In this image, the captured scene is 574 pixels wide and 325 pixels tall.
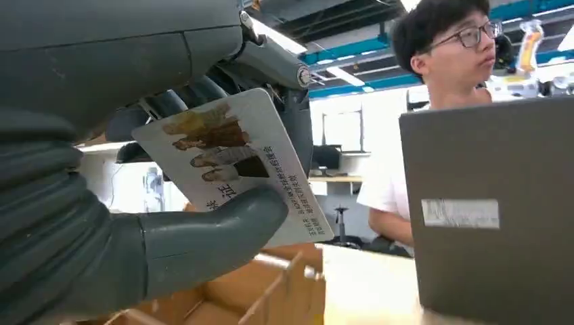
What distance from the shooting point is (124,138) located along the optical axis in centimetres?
69.9

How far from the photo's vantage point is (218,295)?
38.0 centimetres
